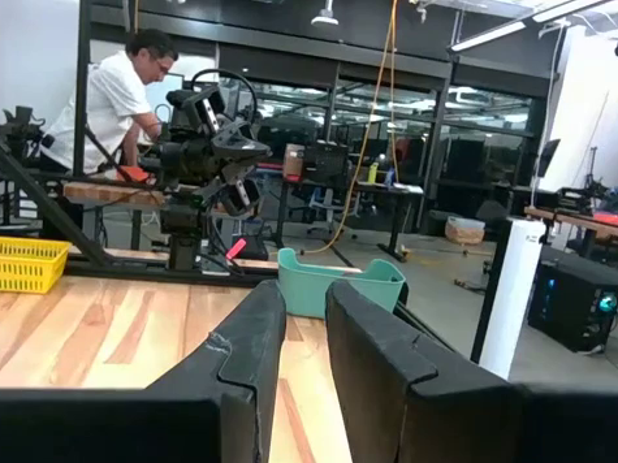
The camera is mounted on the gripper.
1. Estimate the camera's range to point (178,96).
59 centimetres.
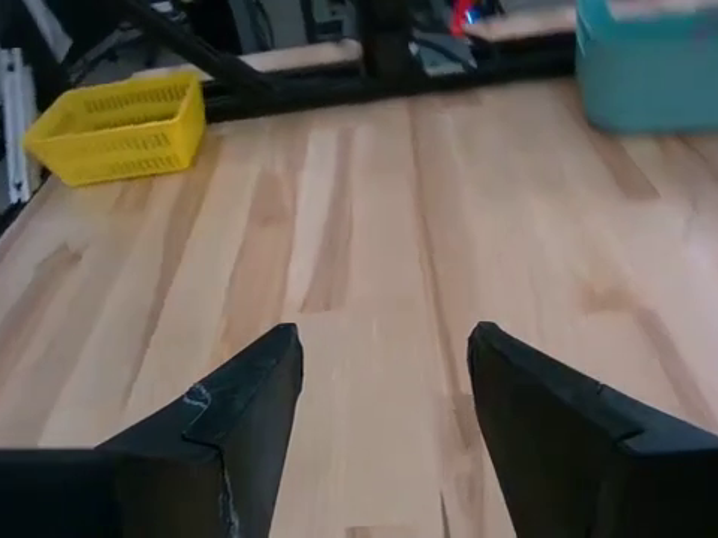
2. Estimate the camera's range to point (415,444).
24 centimetres.
